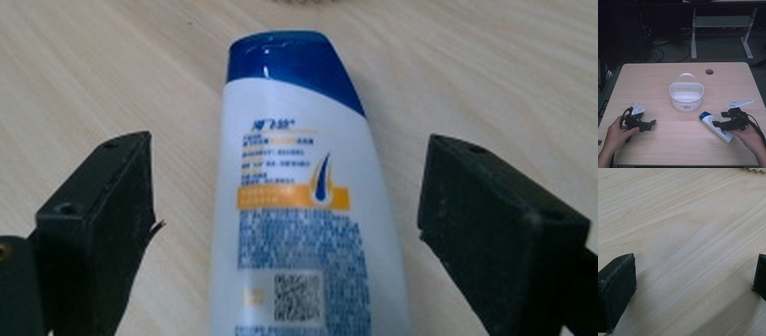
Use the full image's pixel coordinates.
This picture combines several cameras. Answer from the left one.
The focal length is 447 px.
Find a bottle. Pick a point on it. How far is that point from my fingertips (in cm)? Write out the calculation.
Where the fingertips would meet: at (278, 154), depth ≈ 11.2 cm
Bottle: at (302, 222), depth ≈ 13.3 cm
Ahead = object depth - fingertip depth = 13.3 - 11.2 = 2.1 cm
Right of the fingertips ≈ 0.9 cm
Down from the fingertips ≈ 2.1 cm
Distance = √(ahead² + right² + down²) = √(2.1² + 0.9² + 2.1²) = 3.1 cm
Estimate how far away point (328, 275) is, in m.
0.128
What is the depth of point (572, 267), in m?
0.066
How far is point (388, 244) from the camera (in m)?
0.139
